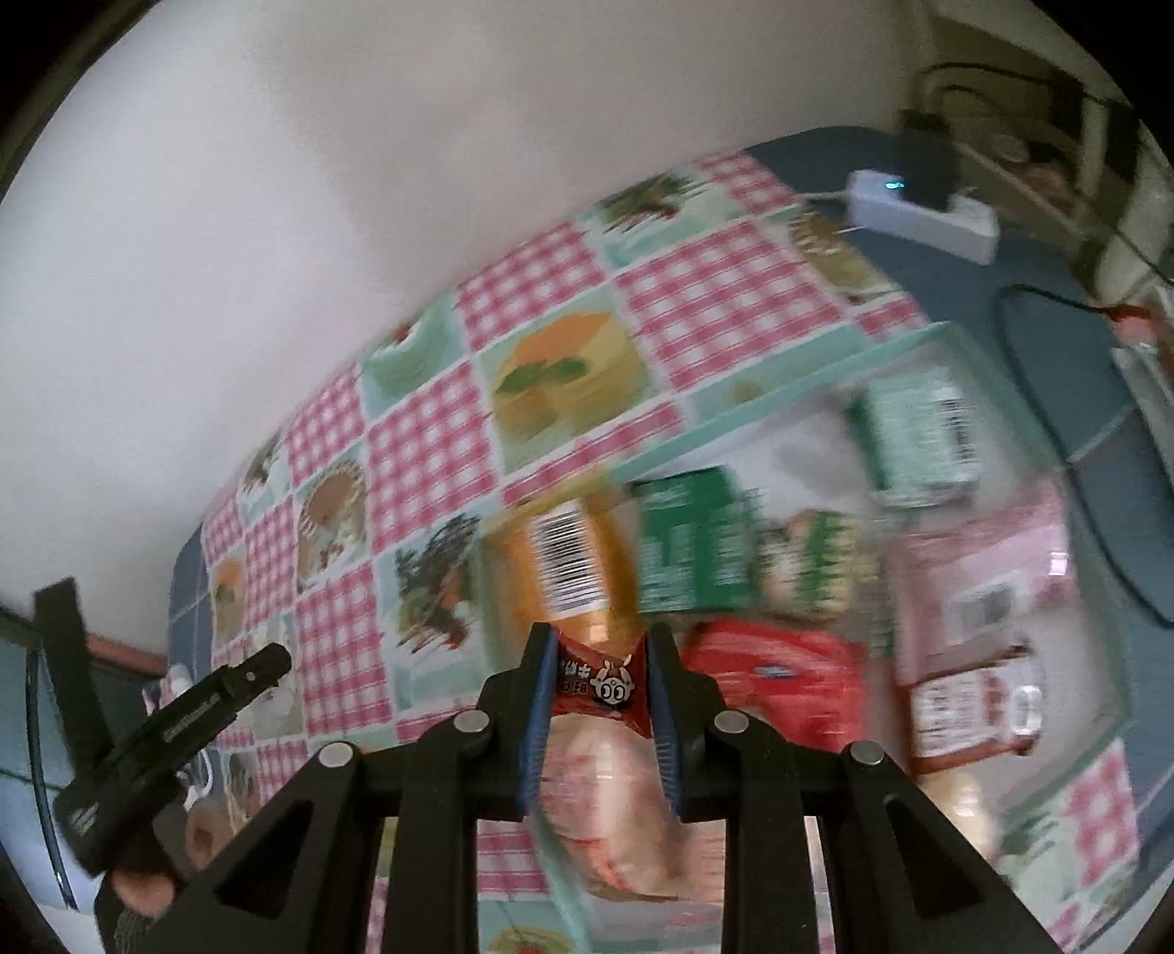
What's the end-to-end length of the barcode @ <569, 571>? Measure in inches. 1.9
i need the depth for the white power strip @ <878, 194>
Measure in inches. 8.3
narrower than 1.8 inches, the barcode @ <569, 571>? Answer yes or no. yes
Does the barcode @ <569, 571> or the small red candy wrapper @ <596, 684> sit farther from the camera? barcode
dist the barcode @ <569, 571> to the small red candy wrapper @ <596, 684>? Measure in inches. 3.5
